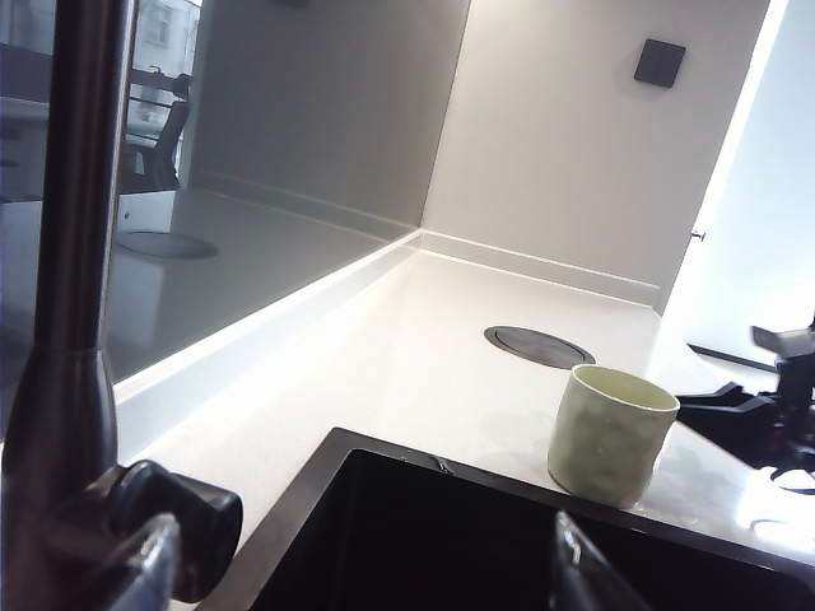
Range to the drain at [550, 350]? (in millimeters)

863mm.

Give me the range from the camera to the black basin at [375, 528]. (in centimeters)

47.0cm.

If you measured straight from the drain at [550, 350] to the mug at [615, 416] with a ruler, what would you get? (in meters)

0.412m.

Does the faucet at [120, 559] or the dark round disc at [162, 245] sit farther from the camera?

The dark round disc.

